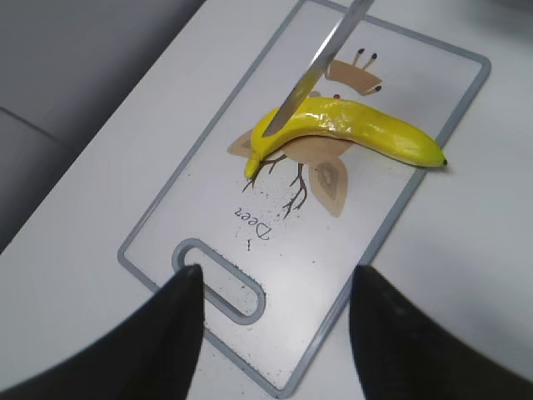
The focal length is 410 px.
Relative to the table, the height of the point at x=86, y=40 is 56mm.
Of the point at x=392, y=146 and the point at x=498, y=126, the point at x=392, y=146 is higher.
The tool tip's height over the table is 262mm.
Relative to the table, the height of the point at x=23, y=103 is 64mm.
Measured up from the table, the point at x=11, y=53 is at 106mm.
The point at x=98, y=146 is 0mm above the table.
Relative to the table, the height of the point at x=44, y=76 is 66mm.
